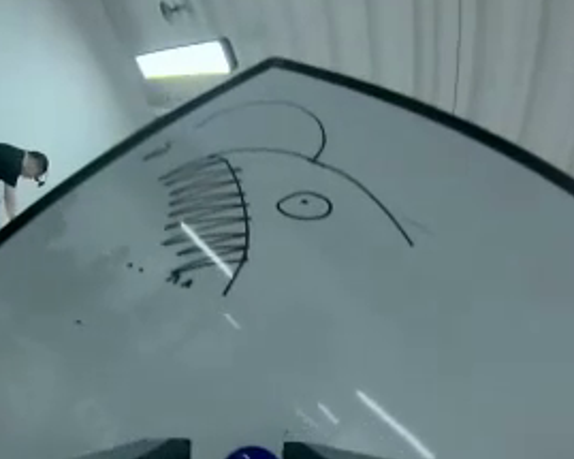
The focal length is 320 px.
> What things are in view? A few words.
Whiteboard with black drawing, person, ceiling light, gripper
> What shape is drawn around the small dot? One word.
Oval
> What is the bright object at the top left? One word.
Light
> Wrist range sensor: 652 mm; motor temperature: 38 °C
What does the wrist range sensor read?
The wrist range sensor reads 652 mm.
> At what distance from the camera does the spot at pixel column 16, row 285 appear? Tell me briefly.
The spot at pixel column 16, row 285 sits 0.184 m from the camera.
